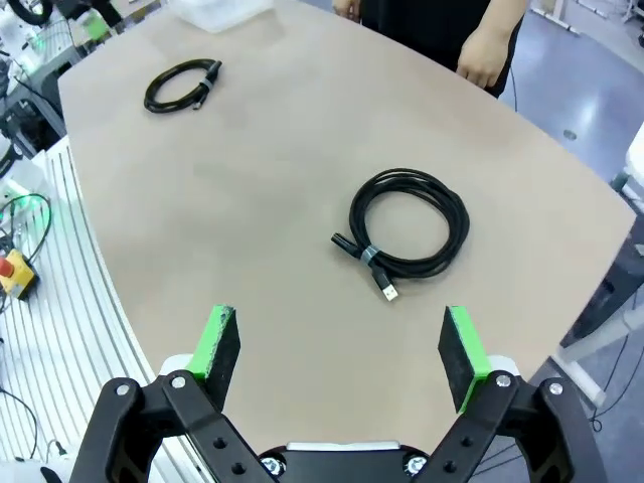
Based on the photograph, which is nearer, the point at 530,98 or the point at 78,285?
the point at 78,285

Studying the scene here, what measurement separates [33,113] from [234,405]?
113.84 inches

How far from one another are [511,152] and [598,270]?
0.194 m

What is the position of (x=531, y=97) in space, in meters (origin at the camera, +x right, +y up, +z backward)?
(1.183, 0.871, -1.706)

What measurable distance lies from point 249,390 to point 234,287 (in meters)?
0.115

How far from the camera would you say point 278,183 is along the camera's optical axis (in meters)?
0.452

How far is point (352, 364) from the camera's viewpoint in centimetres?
33.9

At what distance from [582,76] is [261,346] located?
2582 millimetres

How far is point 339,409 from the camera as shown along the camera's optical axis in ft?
1.049

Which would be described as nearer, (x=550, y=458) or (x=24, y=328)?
(x=550, y=458)

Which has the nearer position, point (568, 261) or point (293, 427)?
point (293, 427)

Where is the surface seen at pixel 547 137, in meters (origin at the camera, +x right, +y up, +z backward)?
(0.327, 0.165, -0.443)

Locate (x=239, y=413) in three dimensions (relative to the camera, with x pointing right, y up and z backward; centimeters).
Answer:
(-8.2, -16.0, -32.6)

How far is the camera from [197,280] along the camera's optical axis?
0.401 meters

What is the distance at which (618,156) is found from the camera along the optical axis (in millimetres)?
1460

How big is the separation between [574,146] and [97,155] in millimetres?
1999

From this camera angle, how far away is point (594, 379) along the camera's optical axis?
3.319ft

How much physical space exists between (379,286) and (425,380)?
10.5 centimetres

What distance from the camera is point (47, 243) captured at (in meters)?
0.661

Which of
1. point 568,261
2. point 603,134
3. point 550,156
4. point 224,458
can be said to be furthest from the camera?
point 603,134

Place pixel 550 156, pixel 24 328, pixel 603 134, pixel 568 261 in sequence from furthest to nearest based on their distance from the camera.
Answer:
pixel 603 134, pixel 24 328, pixel 550 156, pixel 568 261

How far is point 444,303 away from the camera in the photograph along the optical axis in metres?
0.357

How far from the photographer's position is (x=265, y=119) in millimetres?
515
